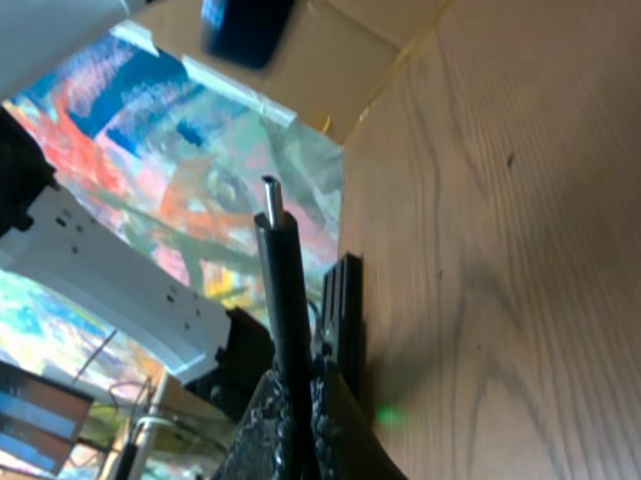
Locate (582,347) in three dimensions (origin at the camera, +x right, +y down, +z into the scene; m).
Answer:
(0.157, 0.065, 0.289)

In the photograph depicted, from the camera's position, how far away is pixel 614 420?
0.841ft

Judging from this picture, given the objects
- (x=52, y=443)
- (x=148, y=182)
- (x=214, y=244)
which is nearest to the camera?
(x=148, y=182)

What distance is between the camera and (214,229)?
1134 mm

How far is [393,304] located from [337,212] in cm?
56.5

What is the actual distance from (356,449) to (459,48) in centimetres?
64.2

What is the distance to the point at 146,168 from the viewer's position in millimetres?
1014

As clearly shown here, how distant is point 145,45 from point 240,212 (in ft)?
1.365

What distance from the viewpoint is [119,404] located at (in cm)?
172.5

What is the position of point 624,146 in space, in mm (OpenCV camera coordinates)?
(203, -63, 324)

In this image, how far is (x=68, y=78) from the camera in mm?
868

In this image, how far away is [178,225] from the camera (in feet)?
3.731

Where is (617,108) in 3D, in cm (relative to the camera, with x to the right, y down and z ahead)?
(21.1, -9.4, 34.4)

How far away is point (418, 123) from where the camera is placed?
63.1 centimetres

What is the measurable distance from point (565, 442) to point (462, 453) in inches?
3.22

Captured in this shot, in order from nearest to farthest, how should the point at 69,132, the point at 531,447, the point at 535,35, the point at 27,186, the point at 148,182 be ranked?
1. the point at 531,447
2. the point at 27,186
3. the point at 535,35
4. the point at 69,132
5. the point at 148,182

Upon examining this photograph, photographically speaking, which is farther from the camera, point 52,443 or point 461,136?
point 52,443

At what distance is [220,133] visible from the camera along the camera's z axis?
0.938 m

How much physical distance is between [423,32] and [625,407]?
65.6 centimetres

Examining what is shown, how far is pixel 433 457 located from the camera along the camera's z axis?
1.181 ft

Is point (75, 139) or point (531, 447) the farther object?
point (75, 139)

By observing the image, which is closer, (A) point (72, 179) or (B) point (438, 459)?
(B) point (438, 459)

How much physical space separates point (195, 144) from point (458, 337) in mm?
738
